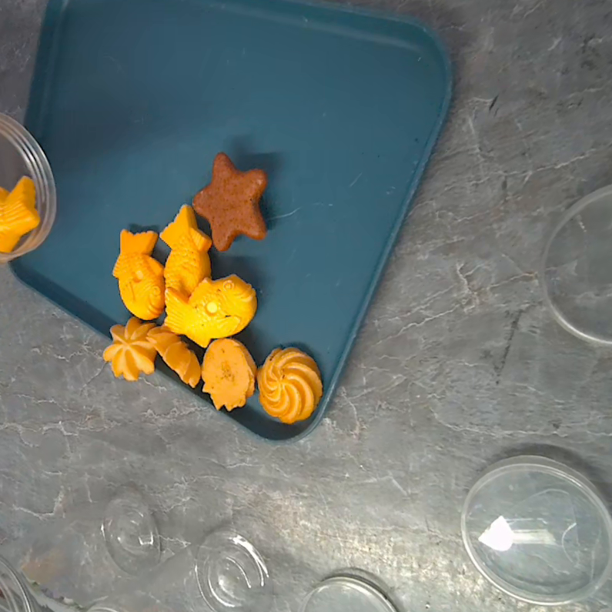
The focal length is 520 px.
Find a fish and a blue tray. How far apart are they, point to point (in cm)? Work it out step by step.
Fish: at (136, 269), depth ~ 35.3 cm
Blue tray: at (182, 70), depth ~ 33.5 cm
Offset in the image plane ~ 12.1 cm
Depth offset = 35.3 - 33.5 = 1.8 cm
Straight-line distance = sqrt(offset in the image plane**2 + depth offset**2) = sqrt(12.1**2 + 1.8**2) = 12.2 cm
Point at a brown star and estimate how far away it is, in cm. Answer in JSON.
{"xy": [229, 198], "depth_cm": 30.4}
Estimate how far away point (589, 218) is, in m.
0.232
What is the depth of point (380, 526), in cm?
29.5
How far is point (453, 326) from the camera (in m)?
0.265
